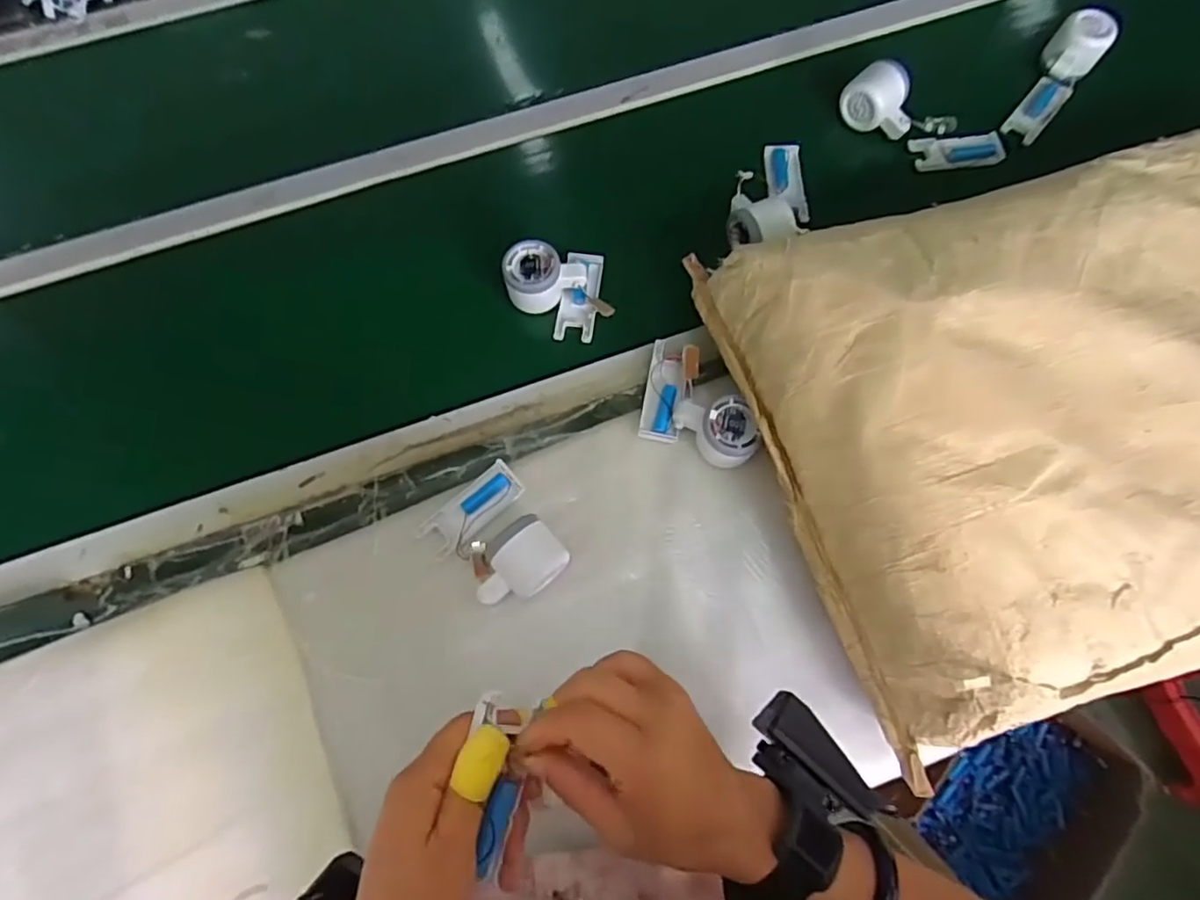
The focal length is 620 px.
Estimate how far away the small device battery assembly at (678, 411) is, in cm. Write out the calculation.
Opposite edges: (656, 341), (747, 461)
True size: about 14.5 cm
Size in the image = sqrt((747 - 656)^2 + (461 - 341)^2) = 151 px
Depth = focal length * true size / size in the image = 620 * 14.5 / 151 = 59.5 cm
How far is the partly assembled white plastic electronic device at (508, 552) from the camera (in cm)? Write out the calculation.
Opposite edges: (459, 493), (540, 592)
True size: about 11.6 cm
Size in the image = sqrt((540 - 459)^2 + (592 - 493)^2) = 128 px
Depth = focal length * true size / size in the image = 620 * 11.6 / 128 = 56.2 cm
